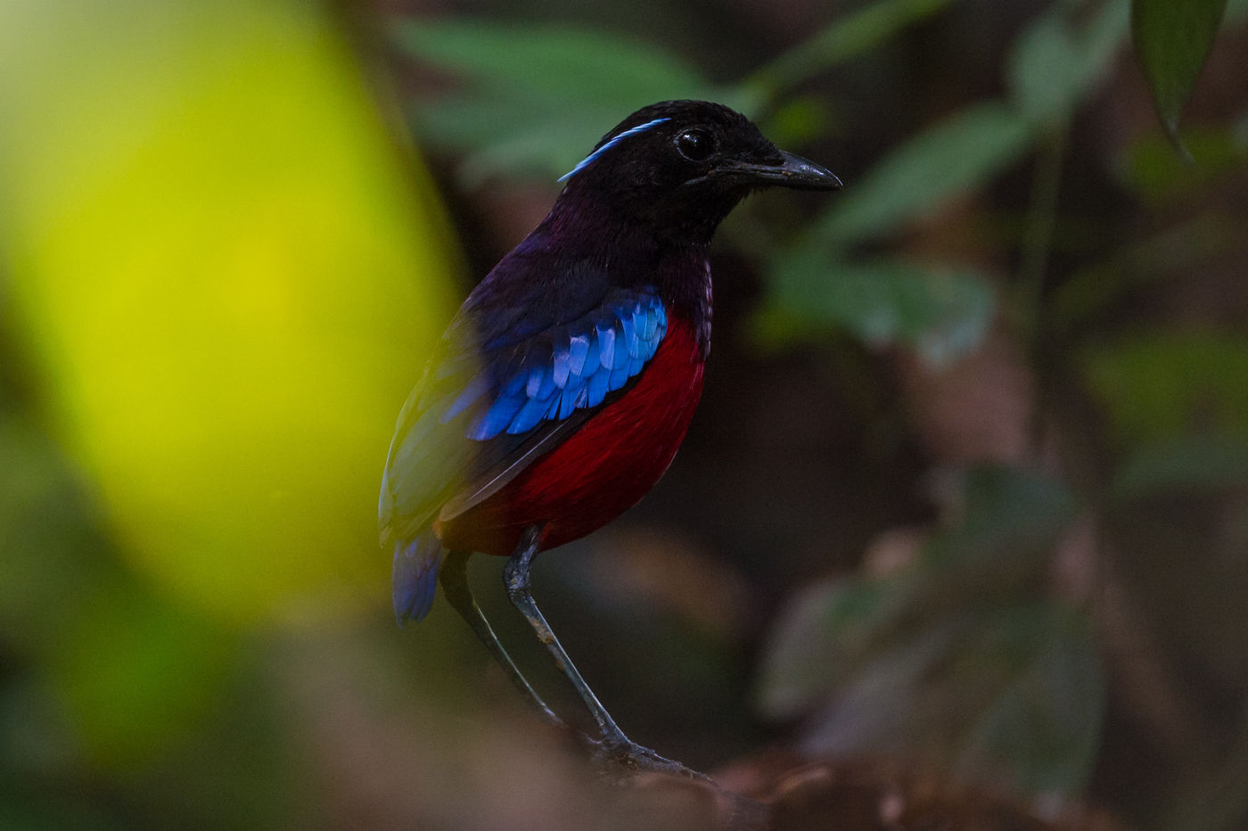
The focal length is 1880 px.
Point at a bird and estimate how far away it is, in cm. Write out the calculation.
Location: (573, 374)
Opposite edges: (463, 614), (702, 105)
Apparent size = sqrt((702 - 463)^2 + (614 - 105)^2) = 562 px
Real size ≈ 11.7 cm
Distance from the camera = focal length * real size / apparent size = 1880 * 11.7 / 562 = 39.1 cm
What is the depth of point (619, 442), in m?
0.390
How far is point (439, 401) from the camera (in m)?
0.374
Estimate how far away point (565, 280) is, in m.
0.394
